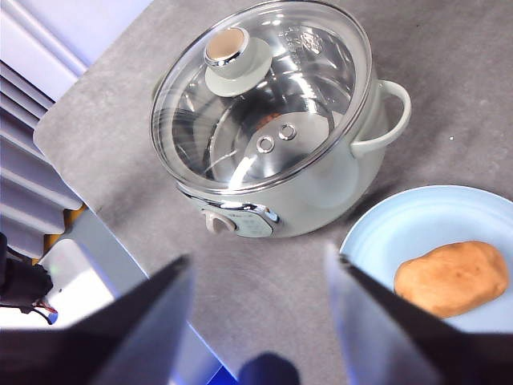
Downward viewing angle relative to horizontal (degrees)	55
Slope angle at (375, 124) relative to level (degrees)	82
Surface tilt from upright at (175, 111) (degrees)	23
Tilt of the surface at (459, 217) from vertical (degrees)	71
